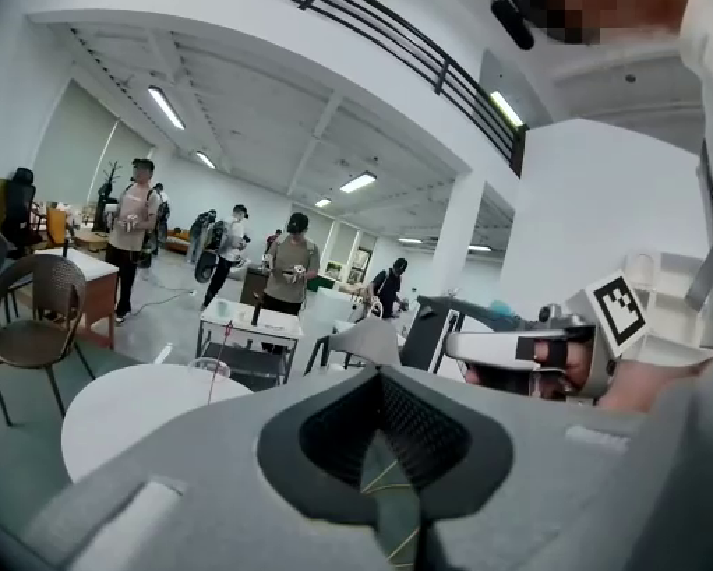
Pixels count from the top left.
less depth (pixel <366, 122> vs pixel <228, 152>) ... pixel <366, 122>
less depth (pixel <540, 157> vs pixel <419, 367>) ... pixel <419, 367>
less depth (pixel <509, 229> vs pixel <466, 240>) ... pixel <466, 240>
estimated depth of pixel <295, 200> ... 5.3 metres
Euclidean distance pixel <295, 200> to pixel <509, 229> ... 5.1 metres
